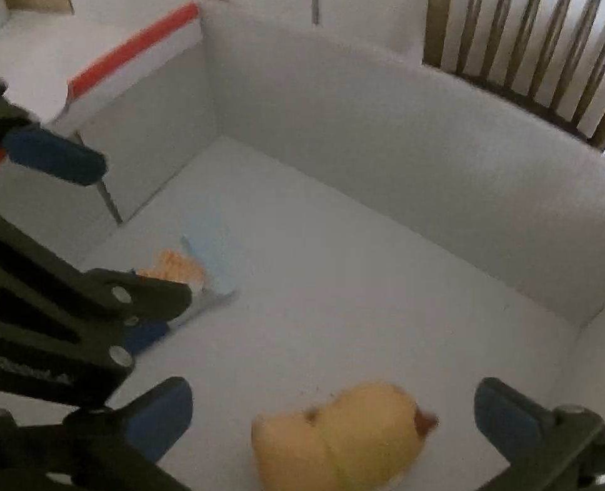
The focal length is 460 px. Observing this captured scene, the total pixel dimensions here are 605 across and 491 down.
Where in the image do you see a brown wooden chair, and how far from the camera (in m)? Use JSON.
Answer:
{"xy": [546, 30], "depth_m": 0.680}

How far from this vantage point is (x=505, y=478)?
6.0cm

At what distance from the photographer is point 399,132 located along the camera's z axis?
204 mm

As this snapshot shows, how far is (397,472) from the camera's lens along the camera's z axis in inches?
6.34

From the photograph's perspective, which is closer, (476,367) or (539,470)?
(539,470)

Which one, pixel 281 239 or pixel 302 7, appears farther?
pixel 302 7

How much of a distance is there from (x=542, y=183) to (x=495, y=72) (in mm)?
768

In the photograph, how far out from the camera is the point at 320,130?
239 millimetres

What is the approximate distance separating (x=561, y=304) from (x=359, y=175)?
125 millimetres

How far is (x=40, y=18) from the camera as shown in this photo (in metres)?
0.472

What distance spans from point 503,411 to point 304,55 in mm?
175

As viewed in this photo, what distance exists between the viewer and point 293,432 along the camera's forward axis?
0.522 ft

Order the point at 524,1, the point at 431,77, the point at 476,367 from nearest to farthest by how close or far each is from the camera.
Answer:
the point at 431,77 < the point at 476,367 < the point at 524,1

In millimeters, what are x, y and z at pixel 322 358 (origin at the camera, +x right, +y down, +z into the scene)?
(10, 55, 221)

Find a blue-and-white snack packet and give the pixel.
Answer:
(196, 273)

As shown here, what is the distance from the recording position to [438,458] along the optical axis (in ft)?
0.629

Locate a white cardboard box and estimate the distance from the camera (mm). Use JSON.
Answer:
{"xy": [409, 148], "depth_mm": 208}

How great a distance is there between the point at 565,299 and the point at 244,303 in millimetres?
163

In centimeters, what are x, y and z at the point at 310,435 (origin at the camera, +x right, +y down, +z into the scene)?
(0.2, 6.8, 15.7)

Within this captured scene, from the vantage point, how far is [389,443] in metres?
0.160
